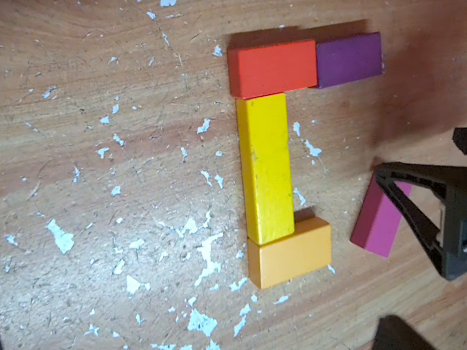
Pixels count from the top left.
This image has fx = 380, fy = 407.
Q: How broad is the pale pink block at column 378, row 220 in cm? Number only.
A: 3.2
Q: Not the length, the width: how wide is the purple block at column 347, row 58 in cm? Number only.
A: 2.8
Q: Along the viewing direction, how far away is the pale pink block at column 378, row 220 in cm? Number only.
A: 29.0
